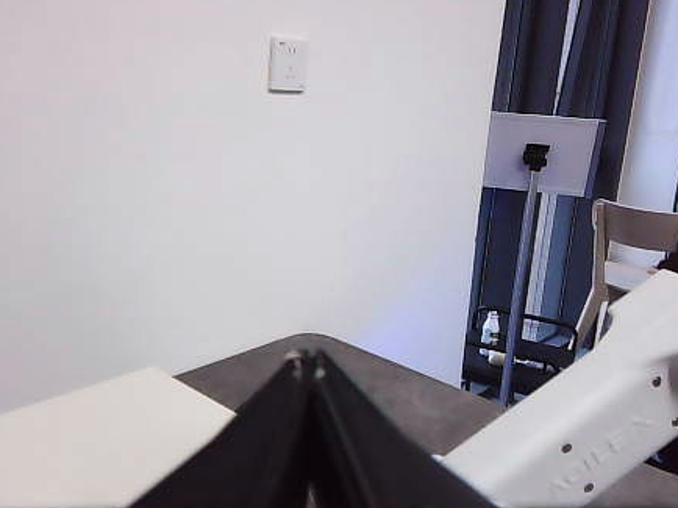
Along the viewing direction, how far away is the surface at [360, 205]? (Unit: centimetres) 144.5 cm.
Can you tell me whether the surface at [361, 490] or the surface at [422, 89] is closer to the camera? The surface at [361, 490].
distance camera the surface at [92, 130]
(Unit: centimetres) 91.3 cm.
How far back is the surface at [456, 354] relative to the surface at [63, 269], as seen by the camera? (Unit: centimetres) 105.2 cm.
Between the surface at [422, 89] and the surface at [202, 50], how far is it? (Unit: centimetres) 62.0 cm.
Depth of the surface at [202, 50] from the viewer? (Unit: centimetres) 102.0 cm.
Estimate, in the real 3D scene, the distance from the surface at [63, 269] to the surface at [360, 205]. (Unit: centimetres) 66.4 cm.
